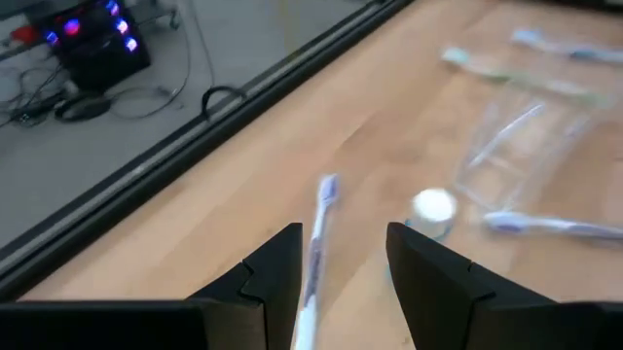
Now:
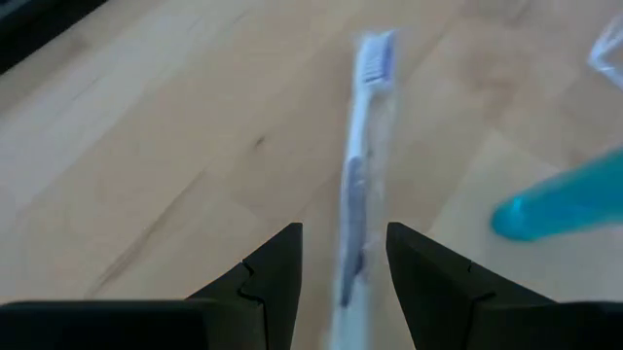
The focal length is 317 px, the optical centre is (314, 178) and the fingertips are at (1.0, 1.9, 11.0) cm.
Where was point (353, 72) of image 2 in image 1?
[317, 195]
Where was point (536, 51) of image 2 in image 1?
[422, 177]
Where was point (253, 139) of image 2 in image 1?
[265, 229]
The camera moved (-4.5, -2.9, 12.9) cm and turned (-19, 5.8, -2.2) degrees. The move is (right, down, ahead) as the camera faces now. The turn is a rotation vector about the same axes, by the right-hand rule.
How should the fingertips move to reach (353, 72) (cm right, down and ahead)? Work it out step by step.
In image 1: (317, 195)
Lens distortion: small
With the camera's turn undone = (317, 195) rotated by (19, -5.8, 2.2) degrees = (285, 87)
Parallax in x = 285 − 353 = -68 px
Pixels from centre = 285 − 314 = -29 px
Depth = (focal length × move right − pixels from centre × move ahead) ÷ parallax = (317 × (-4.5) − (-29) × 12.9) ÷ (-68) = (-1426.5 − (-374.1)) ÷ (-68) = -1052.4 ÷ (-68) = 15.5 cm
Right of the camera = (x − centre x) × depth ÷ focal length = (353 − 314) × 15.5 ÷ 317 = 1.9 cm
Down from the camera = (y − centre y) × depth ÷ focal length = (72 − 178) × 15.5 ÷ 317 = -5.2 cm
From the fingertips = (right, down, depth) − fingertips = (1.9, -5.2, 15.5) − (1.0, 1.9, 11.0) = (0.9, -7.1, 4.5) cm
Is that point where the fingertips would close? no
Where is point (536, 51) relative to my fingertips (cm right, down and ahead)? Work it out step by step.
In image 1: (422, 177)
Lens distortion: small
With the camera's turn undone = (422, 177) rotated by (19, -5.8, 2.2) degrees = (394, 73)
Parallax in x = 394 − 536 = -142 px
Pixels from centre = 394 − 314 = 80 px
Depth = (focal length × move right − pixels from centre × move ahead) ÷ parallax = (317 × (-4.5) − 80 × 12.9) ÷ (-142) = (-1426.5 − 1032) ÷ (-142) = -2458.5 ÷ (-142) = 17.3 cm
Right of the camera ≈ 12.4 cm
Down from the camera ≈ -7.1 cm
From the fingertips = (right, down, depth) − fingertips = (12.4, -7.1, 17.3) − (1.0, 1.9, 11.0) = (11.4, -9.0, 6.3) cm
Is that point where the fingertips would close? no
